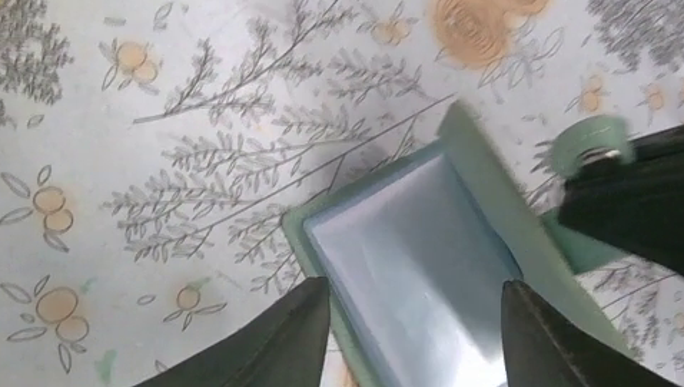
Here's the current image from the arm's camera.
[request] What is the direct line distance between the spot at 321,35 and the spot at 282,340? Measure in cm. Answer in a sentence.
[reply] Measured point to point, the spot at 321,35 and the spot at 282,340 are 19.1 cm apart.
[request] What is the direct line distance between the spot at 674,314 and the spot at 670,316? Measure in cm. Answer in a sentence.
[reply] Measured point to point, the spot at 674,314 and the spot at 670,316 are 0.3 cm apart.
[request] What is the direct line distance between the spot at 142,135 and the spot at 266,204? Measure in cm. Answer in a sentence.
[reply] Measured point to point, the spot at 142,135 and the spot at 266,204 are 5.2 cm apart.
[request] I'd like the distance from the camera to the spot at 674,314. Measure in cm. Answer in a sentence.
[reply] As far as I can tell, the spot at 674,314 is 30.9 cm from the camera.
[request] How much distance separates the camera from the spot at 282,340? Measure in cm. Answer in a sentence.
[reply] Relative to the camera, the spot at 282,340 sits at a depth of 10.3 cm.
